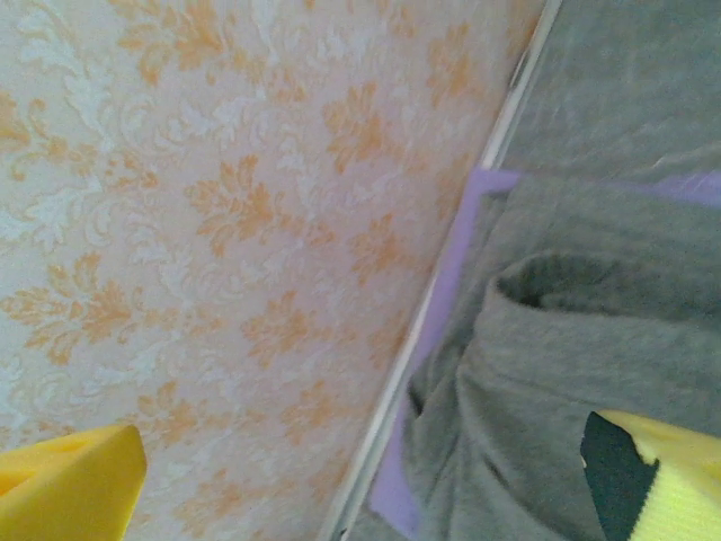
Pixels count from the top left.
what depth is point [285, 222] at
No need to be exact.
277 mm

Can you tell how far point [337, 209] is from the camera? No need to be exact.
299 mm

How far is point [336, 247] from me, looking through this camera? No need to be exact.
311 mm

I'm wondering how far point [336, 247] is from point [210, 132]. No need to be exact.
117 mm

